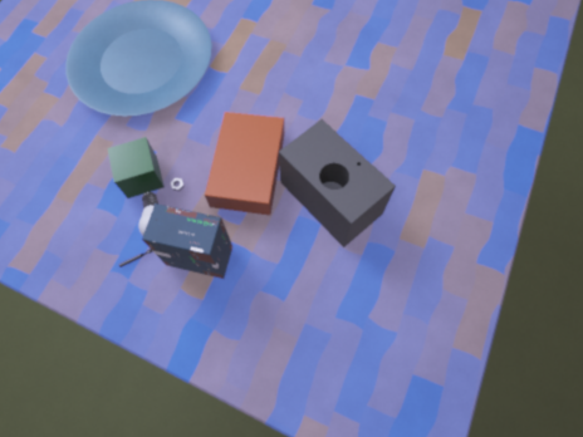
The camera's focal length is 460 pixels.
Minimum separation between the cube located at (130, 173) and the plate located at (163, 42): 2.1 inches
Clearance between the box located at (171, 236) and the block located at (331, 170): 3.5 inches
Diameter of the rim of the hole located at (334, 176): 1.1 inches
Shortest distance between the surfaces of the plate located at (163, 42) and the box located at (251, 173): 2.6 inches
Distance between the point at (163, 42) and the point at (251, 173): 10.0 inches
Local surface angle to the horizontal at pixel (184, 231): 0°
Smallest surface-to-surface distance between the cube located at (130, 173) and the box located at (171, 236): 2.4 inches
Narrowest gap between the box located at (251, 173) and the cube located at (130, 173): 2.3 inches
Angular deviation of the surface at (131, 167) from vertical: 90°
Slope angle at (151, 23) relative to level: 20°
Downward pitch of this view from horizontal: 69°
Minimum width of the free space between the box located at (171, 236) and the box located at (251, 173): 1.5 inches
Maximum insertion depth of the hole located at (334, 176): 1.7 inches
